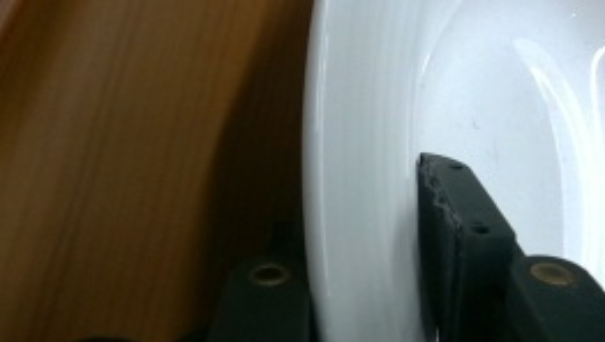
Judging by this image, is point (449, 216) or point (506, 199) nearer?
point (449, 216)

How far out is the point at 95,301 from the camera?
0.092m

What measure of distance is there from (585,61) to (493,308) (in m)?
0.141

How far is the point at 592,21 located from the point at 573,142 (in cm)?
4.3

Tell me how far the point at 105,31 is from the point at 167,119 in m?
0.020

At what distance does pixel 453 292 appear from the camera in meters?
0.072

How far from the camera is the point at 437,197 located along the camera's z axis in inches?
3.18

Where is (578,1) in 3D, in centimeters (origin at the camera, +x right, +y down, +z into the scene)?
(9.5, -5.8, 16.5)

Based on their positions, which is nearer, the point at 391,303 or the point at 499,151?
the point at 391,303

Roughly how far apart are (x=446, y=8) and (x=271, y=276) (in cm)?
9.1

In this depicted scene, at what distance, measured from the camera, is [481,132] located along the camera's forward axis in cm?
14.8

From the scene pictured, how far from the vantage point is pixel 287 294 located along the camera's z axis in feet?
0.218

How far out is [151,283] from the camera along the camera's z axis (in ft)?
0.320

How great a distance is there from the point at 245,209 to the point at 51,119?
0.041m

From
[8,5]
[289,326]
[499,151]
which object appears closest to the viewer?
[289,326]

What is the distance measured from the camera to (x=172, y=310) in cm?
10.0

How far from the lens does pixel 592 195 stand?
18.1cm

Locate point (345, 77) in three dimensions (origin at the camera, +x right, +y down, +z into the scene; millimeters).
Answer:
(6, -14, 74)

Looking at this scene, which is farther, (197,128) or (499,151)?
(499,151)

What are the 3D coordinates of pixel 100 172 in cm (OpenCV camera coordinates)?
(-3.6, 0.0, 9.4)

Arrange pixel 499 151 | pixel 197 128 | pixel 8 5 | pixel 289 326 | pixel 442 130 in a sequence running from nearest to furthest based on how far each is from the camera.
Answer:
1. pixel 289 326
2. pixel 8 5
3. pixel 197 128
4. pixel 442 130
5. pixel 499 151

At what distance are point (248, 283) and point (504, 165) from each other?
11.5cm

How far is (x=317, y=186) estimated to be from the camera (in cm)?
7.0
